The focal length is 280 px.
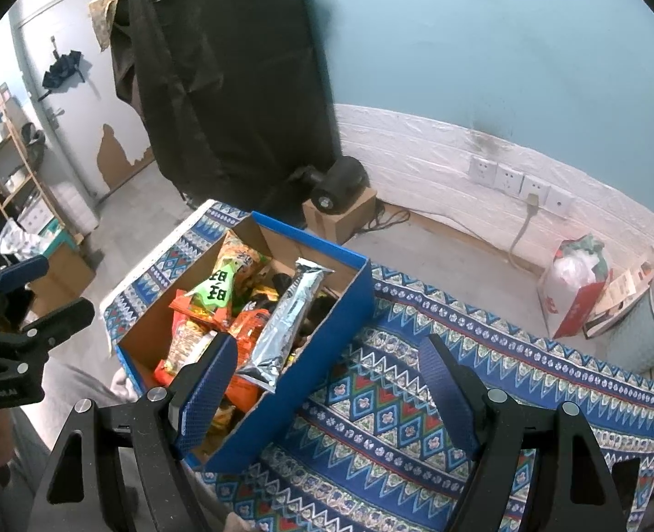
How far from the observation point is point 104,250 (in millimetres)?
1357

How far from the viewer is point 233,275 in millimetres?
351

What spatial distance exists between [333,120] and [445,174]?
0.45m

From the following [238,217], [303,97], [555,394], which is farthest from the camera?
[303,97]

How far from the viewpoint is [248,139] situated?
73.4cm

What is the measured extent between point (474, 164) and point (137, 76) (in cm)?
101.9

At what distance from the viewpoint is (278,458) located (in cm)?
28.4

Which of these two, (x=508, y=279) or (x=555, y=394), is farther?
(x=508, y=279)

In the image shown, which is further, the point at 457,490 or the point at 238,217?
the point at 238,217

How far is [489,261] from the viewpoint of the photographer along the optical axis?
867 millimetres

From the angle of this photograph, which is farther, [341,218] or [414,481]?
[341,218]

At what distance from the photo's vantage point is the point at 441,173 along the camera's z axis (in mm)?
832

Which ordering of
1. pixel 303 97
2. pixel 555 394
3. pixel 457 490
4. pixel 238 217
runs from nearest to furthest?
1. pixel 457 490
2. pixel 555 394
3. pixel 238 217
4. pixel 303 97

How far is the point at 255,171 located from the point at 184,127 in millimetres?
262

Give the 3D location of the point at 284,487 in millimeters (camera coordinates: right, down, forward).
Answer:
(-50, 258, 253)

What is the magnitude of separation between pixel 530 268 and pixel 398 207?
0.56m

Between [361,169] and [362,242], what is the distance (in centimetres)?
27.6

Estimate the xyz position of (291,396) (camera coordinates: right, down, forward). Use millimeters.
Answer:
(-40, 147, 292)

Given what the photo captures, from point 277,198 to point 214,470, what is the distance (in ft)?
2.76

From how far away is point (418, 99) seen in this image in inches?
27.46

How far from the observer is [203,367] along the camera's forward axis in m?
0.09

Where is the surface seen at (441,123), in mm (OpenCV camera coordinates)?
(336, -418, 707)

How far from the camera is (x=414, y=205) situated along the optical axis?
1.00 m
